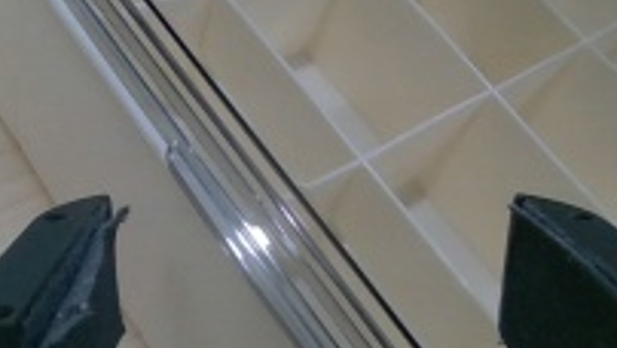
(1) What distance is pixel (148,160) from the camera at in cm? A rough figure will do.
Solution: 11
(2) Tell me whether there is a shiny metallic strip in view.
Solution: Yes, there is
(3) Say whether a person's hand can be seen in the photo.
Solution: No, no hand is visible
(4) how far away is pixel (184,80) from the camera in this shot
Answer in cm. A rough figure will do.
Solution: 11
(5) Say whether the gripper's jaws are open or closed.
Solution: Open
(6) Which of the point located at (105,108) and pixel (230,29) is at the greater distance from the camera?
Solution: pixel (230,29)
